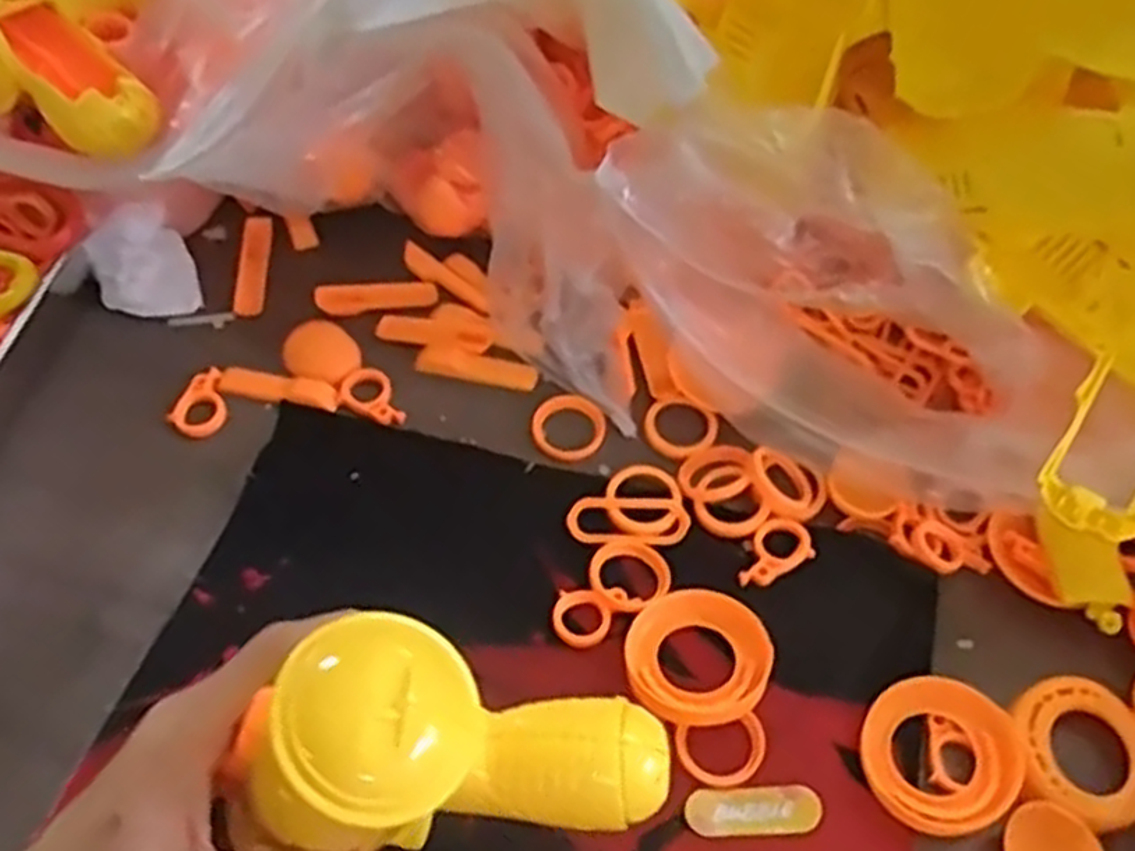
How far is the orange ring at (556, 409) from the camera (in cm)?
47.7
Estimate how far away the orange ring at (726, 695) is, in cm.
40.1
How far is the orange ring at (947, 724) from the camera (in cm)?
38.0
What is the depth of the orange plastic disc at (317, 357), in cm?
50.0
